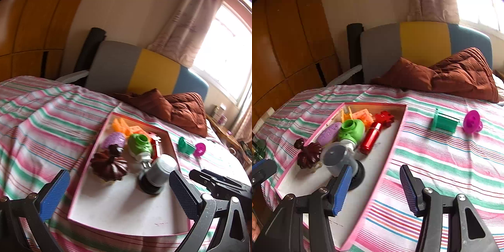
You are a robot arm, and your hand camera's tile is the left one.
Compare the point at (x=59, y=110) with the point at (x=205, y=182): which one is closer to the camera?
The point at (x=205, y=182).
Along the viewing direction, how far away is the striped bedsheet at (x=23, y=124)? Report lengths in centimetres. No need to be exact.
Around 21 cm.
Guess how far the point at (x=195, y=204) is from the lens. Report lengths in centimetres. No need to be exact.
Around 6 cm.
